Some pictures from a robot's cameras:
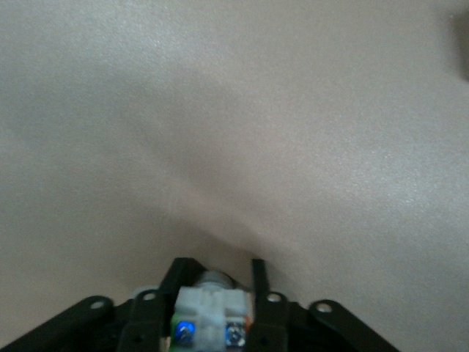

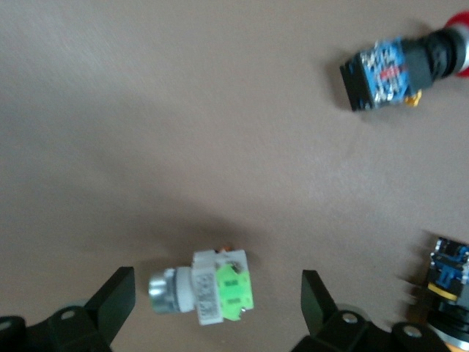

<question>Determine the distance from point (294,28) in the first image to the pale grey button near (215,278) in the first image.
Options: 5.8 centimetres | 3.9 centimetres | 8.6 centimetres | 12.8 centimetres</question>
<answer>12.8 centimetres</answer>
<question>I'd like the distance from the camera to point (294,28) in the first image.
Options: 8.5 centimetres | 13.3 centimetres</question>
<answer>13.3 centimetres</answer>
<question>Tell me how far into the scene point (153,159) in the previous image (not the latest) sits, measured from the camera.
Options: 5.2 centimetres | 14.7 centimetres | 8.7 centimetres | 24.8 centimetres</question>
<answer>14.7 centimetres</answer>
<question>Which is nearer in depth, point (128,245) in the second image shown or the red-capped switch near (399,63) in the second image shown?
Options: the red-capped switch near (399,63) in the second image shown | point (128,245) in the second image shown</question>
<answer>the red-capped switch near (399,63) in the second image shown</answer>
